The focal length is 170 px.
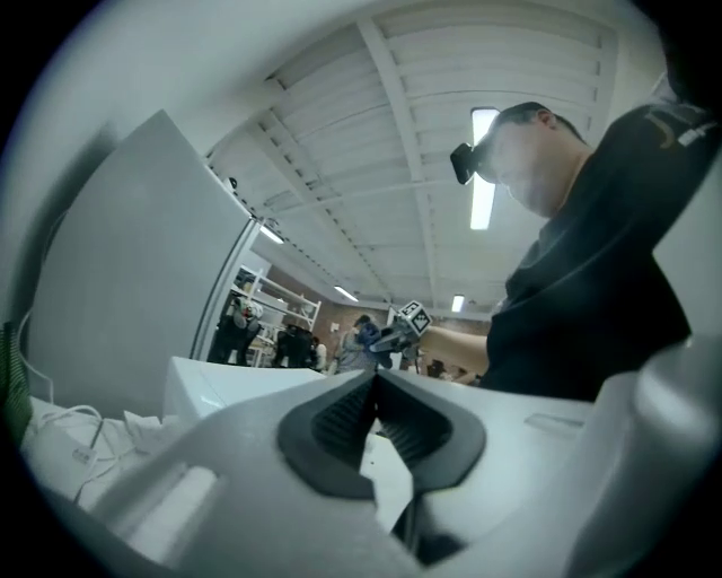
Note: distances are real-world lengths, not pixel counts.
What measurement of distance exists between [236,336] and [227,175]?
2.369 m

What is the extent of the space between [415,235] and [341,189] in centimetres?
124.5

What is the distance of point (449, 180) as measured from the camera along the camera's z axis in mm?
1267

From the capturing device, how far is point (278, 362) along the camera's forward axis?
2.264m

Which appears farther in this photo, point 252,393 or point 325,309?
point 325,309

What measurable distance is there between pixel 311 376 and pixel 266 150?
2147 millimetres

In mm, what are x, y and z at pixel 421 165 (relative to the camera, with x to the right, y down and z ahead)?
(488, -1106, 1303)

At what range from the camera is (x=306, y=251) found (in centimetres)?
381.9

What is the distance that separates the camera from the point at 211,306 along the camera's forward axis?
0.424 metres

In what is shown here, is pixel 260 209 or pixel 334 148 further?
pixel 260 209

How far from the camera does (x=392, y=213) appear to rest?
215.5 centimetres

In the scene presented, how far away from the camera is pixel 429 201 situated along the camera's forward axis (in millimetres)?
1804

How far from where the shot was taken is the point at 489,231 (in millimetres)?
1925

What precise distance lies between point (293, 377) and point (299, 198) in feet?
7.081

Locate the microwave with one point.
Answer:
[216,385]

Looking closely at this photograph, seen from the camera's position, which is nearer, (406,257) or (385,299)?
(406,257)

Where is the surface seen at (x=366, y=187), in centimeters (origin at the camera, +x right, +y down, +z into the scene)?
(-1.0, -117.5, 182.9)

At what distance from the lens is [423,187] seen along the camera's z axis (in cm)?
150.5
